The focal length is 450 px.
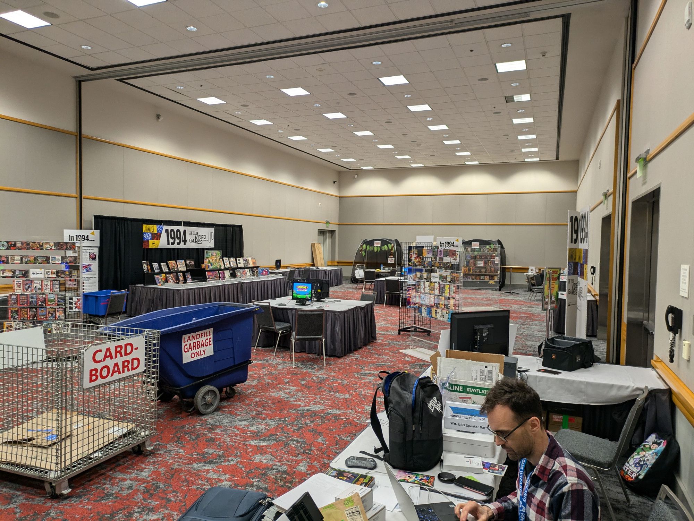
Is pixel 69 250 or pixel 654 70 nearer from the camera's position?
pixel 654 70

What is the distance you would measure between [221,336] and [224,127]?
10313 millimetres

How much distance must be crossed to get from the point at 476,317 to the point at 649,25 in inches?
135

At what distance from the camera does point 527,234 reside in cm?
1869

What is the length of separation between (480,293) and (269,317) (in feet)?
36.0

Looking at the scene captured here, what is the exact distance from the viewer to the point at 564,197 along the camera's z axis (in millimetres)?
18062

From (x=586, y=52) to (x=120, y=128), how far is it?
9777 mm

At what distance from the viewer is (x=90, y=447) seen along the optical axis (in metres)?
3.37

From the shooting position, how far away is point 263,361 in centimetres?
662

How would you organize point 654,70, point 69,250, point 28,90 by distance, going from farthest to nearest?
point 28,90 → point 69,250 → point 654,70

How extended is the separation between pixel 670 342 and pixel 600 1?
4714mm

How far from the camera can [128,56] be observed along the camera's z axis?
8102 mm

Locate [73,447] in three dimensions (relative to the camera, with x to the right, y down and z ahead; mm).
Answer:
(-1992, 1361, 3283)

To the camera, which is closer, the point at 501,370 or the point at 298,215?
the point at 501,370

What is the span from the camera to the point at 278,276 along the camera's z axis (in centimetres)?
1302

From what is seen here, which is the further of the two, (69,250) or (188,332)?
(69,250)

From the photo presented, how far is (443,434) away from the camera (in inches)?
92.3

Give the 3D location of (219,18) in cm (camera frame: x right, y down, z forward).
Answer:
(-183, -348, 648)

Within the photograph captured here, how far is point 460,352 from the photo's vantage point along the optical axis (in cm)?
303

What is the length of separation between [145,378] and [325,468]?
161 cm

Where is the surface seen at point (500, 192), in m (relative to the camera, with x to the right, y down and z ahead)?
(6.48, -2.85, 19.00)

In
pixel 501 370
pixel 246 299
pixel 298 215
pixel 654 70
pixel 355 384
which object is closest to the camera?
pixel 501 370

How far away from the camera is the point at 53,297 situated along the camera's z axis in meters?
6.97
